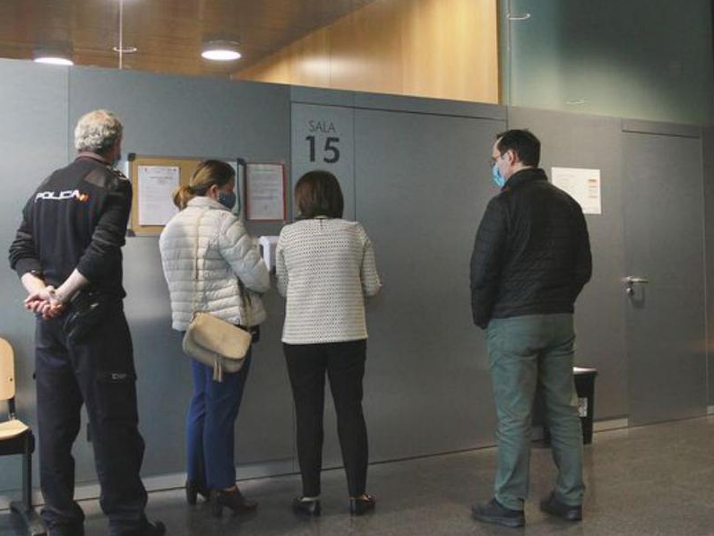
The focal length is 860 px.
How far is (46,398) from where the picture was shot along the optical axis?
10.8ft

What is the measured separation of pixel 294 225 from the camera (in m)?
3.69

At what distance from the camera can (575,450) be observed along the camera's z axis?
11.6ft

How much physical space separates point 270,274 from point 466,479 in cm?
147

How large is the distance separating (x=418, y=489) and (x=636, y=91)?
3.57m

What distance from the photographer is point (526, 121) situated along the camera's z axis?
17.7 feet

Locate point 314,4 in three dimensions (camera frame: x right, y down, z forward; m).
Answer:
(-0.26, -1.66, 5.41)

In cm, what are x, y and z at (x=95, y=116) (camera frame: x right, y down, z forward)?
(-101, -58, 333)

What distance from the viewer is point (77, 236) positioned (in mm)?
3242

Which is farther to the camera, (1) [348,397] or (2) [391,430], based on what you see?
(2) [391,430]

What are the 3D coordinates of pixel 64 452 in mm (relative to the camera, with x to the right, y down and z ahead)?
(-1112, 701, 3315)

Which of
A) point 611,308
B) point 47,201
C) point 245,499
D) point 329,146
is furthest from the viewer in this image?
point 611,308

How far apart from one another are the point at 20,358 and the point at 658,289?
4.10 m

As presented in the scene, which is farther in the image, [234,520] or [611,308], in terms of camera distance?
[611,308]

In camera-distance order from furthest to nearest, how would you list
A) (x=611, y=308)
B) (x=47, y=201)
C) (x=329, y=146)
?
(x=611, y=308) > (x=329, y=146) > (x=47, y=201)

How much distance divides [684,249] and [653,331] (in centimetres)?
67

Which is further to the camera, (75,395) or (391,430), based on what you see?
(391,430)

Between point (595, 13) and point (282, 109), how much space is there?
2731mm

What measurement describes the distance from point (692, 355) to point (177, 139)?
3.90 metres

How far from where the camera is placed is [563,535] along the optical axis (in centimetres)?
338

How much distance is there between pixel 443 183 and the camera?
5.06m

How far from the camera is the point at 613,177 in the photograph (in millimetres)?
5748

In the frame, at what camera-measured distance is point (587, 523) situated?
3.53m
